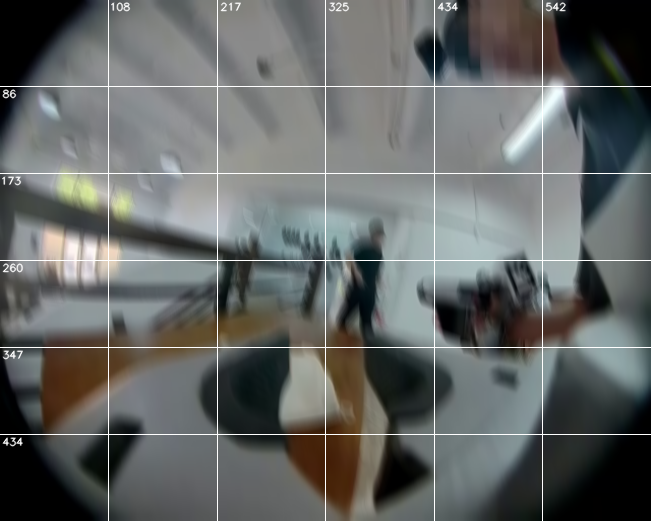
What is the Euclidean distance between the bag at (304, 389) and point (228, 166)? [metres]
5.12m
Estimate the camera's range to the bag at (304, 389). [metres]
0.28m
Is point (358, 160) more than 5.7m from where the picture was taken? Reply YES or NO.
NO
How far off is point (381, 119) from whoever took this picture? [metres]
2.11m
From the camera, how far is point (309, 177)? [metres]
2.70m
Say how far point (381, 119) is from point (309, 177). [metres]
1.73m
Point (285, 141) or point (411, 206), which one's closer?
Point (411, 206)
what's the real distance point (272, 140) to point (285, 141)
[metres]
0.45m
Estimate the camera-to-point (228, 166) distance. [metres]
3.48m
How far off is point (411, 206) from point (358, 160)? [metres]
1.29m
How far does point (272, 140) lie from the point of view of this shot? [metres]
3.18m
